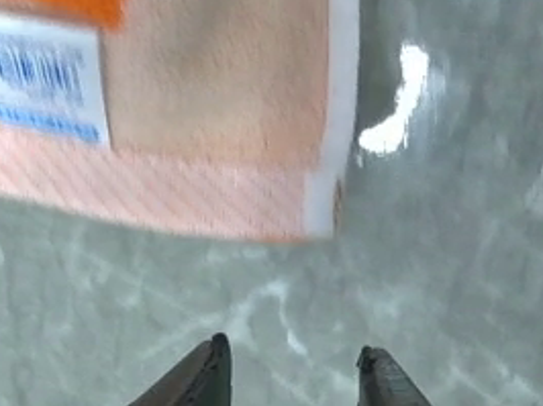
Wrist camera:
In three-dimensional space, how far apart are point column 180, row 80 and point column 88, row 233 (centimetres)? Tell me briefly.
It's about 4.8cm.
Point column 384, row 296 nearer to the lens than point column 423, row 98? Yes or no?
no
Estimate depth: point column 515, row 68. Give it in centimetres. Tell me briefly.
Point column 515, row 68 sits about 17.2cm away.
